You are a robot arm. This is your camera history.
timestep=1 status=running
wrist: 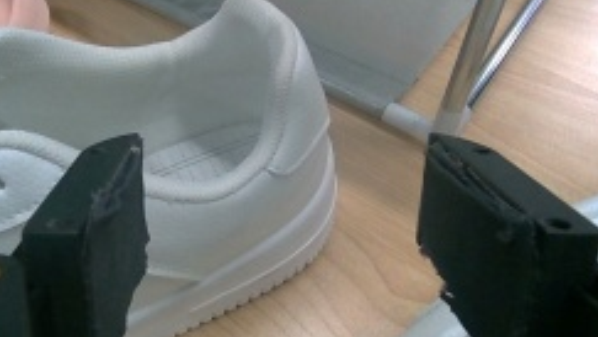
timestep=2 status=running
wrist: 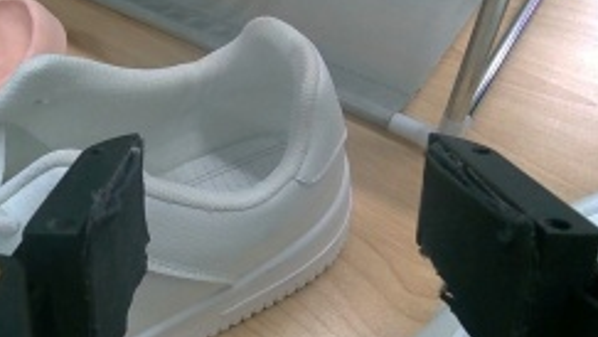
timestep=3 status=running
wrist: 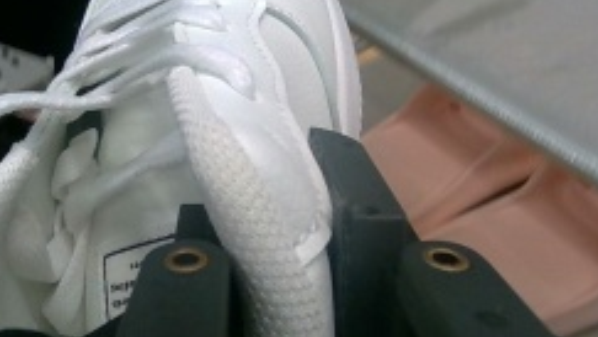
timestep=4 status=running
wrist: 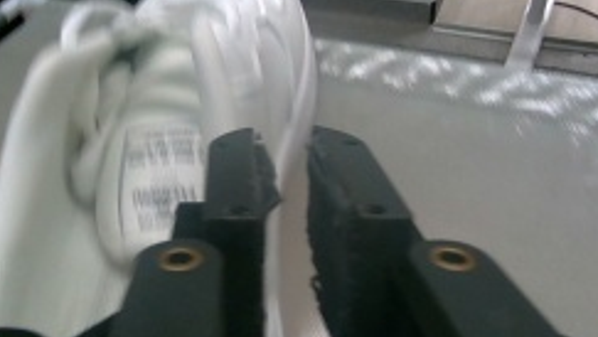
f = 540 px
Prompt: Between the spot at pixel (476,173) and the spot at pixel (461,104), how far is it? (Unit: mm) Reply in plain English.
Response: Estimated: 40 millimetres.

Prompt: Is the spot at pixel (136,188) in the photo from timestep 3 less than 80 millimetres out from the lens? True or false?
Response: False.

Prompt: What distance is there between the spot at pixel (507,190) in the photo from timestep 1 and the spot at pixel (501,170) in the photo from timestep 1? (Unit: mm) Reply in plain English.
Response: Approximately 8 millimetres.

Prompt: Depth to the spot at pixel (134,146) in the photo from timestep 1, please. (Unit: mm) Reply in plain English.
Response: About 93 millimetres from the camera.

